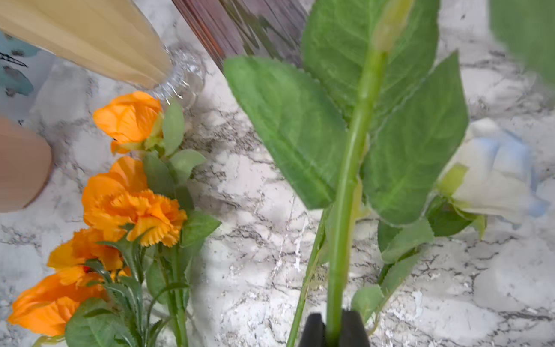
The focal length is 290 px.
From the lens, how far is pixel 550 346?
0.533ft

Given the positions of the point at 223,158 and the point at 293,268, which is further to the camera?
the point at 223,158

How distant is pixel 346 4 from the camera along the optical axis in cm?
7.1

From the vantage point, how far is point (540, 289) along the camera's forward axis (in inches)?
6.78

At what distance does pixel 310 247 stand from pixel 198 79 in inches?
9.67

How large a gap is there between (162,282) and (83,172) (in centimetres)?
23.7

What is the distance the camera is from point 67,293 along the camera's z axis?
310 mm

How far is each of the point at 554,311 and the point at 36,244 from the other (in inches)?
21.86

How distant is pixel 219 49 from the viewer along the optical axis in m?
0.234

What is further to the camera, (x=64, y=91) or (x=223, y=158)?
(x=64, y=91)

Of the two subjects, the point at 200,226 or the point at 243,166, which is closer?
the point at 200,226

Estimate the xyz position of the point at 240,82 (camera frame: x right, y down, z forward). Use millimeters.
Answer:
(-9, -23, 80)

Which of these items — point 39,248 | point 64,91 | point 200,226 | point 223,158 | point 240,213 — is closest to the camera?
point 200,226

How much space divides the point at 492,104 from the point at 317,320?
236 mm

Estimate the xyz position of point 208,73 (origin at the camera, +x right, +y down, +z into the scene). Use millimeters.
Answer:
(-84, -120, 386)

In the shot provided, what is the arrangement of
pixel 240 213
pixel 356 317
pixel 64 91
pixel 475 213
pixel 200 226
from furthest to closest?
pixel 64 91 → pixel 240 213 → pixel 200 226 → pixel 475 213 → pixel 356 317

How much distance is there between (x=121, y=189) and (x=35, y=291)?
118 millimetres

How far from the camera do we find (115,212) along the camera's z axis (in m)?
0.268

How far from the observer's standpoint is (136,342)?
25.9cm

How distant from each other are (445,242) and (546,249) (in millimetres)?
67

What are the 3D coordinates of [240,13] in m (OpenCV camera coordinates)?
(-0.023, -0.104, 0.205)

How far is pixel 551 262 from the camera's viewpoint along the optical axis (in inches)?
6.80

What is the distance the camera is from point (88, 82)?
49.6 centimetres
